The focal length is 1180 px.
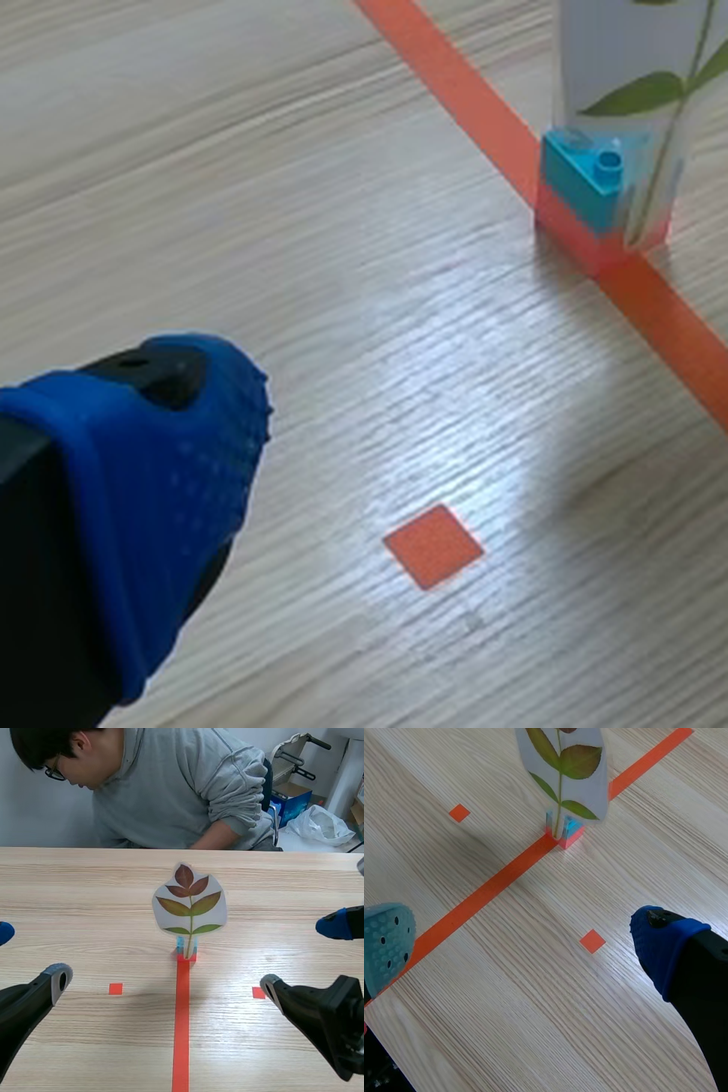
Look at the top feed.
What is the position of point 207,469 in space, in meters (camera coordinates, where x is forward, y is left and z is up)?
(0.113, 0.014, -0.010)

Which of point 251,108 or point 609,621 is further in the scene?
point 251,108

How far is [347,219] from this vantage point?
0.40 m

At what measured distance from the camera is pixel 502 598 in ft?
1.03

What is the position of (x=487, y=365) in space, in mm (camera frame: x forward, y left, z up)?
(358, -38, 0)

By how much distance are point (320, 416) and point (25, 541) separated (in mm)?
259

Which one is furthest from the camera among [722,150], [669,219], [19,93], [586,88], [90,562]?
[19,93]

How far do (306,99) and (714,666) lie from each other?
246 millimetres

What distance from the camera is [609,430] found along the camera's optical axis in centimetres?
34.1

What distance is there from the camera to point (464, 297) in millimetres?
374

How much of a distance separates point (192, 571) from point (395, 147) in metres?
0.32

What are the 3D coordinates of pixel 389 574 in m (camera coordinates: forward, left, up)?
(0.321, -0.008, -0.057)

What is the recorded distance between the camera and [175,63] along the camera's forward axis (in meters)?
0.44

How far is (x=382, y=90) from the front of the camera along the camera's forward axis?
16.96 inches

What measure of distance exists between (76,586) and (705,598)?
0.24 m

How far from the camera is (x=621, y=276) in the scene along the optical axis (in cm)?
37.5

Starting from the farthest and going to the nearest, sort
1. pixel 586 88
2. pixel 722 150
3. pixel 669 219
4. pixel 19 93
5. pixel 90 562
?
pixel 19 93
pixel 722 150
pixel 669 219
pixel 586 88
pixel 90 562

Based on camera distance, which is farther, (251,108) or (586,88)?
(251,108)

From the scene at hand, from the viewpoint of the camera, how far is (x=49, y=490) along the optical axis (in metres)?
0.10

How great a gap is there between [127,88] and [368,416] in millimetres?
167

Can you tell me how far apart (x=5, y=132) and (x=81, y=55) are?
45 mm

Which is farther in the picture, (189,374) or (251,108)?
(251,108)

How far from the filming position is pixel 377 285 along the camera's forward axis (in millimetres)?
379
